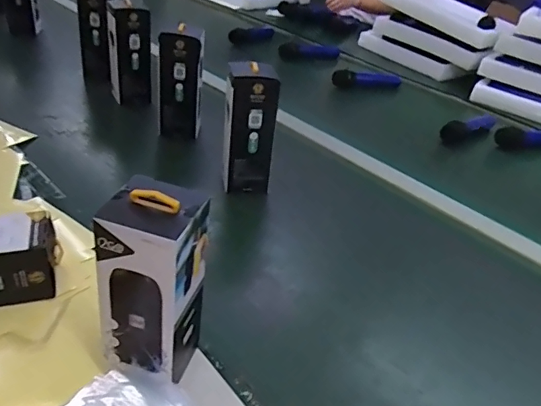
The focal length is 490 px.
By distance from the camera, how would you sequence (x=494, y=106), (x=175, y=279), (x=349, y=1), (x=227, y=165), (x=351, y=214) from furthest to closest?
(x=349, y=1) → (x=494, y=106) → (x=351, y=214) → (x=227, y=165) → (x=175, y=279)

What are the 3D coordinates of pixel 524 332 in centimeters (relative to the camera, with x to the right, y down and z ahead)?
(47.3, 24.1, 91.0)

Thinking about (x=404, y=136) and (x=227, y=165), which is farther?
(x=404, y=136)

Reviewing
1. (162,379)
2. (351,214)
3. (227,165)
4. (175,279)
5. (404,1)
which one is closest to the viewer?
(175,279)

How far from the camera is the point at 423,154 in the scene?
1.407 m

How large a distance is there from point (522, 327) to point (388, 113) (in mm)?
716

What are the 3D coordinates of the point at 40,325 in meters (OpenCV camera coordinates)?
(-0.250, 0.134, 0.532)

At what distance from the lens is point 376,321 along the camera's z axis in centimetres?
97.2

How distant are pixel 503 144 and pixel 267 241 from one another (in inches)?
26.06

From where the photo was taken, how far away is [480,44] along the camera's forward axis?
4.559 feet

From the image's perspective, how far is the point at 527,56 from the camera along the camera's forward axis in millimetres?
1344

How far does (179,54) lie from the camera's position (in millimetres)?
910

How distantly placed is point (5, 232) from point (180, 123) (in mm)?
501

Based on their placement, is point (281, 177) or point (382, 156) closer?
point (281, 177)

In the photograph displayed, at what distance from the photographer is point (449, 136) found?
3.777 ft

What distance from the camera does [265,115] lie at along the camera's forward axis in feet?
2.557

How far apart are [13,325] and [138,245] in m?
0.241

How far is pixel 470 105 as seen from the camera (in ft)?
4.409

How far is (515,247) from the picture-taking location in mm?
871

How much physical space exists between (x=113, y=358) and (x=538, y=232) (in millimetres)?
1093

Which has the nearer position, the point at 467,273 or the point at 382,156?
the point at 467,273

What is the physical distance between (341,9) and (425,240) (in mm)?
1402

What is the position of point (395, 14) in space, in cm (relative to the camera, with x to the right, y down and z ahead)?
(42.4, -63.9, 165.7)
